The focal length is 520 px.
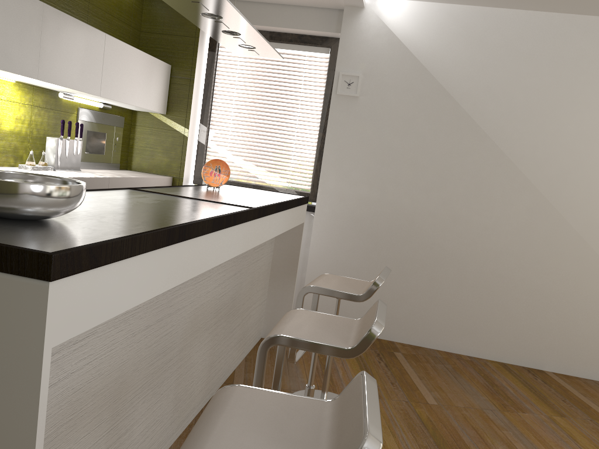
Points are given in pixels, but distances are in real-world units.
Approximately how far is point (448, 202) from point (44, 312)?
3.62m

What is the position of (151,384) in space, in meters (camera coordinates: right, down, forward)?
(-0.59, 0.64, 2.06)

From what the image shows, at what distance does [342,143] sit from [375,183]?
0.43 meters

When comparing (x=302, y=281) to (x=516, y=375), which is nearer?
(x=516, y=375)

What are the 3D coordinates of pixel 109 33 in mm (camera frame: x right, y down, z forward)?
(-1529, -1544, 4180)

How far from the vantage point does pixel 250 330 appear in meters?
3.61

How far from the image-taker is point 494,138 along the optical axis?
4076 millimetres

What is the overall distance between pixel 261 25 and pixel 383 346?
114 inches

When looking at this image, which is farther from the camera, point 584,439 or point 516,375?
point 516,375

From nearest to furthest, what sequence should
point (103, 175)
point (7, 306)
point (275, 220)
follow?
point (7, 306)
point (275, 220)
point (103, 175)

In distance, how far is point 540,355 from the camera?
416 centimetres

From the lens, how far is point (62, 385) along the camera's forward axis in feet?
4.77

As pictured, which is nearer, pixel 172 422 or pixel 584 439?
pixel 172 422

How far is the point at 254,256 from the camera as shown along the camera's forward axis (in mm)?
3393

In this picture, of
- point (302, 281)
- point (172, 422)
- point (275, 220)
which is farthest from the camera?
point (302, 281)

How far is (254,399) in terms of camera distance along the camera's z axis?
1.36 meters

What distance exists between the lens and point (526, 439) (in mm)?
2944

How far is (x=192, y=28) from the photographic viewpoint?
455 cm

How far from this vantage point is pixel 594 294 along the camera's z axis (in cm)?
404

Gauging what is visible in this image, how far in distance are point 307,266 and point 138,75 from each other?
2063mm

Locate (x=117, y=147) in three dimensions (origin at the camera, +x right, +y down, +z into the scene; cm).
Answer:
(-159, -67, 454)

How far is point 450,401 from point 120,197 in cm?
242

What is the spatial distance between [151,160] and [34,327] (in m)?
3.90
